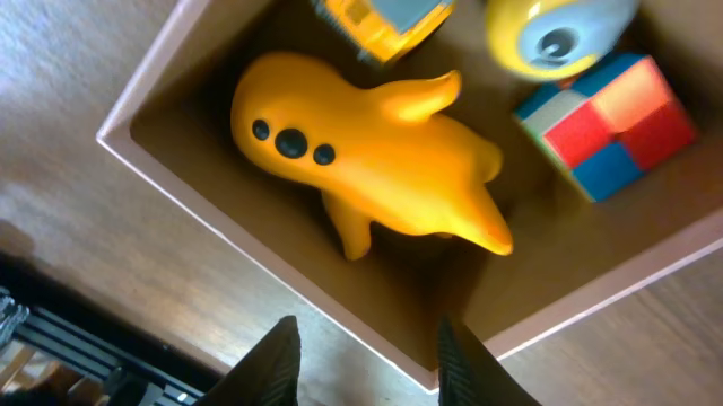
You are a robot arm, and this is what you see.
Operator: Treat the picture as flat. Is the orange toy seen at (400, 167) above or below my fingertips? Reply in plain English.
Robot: In the picture, the orange toy seen at (400, 167) is above the fingertips.
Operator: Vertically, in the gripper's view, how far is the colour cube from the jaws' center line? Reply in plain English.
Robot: The colour cube is 1.4 inches up.
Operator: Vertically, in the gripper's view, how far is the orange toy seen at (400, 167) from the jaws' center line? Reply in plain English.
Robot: The orange toy is 0.6 inches up.
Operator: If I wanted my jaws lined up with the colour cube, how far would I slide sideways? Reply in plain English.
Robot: About 4.4 inches right, I think.
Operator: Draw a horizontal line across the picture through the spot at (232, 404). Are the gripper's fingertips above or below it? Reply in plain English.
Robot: The gripper's fingertips appear above the spot at (232, 404) in the picture.
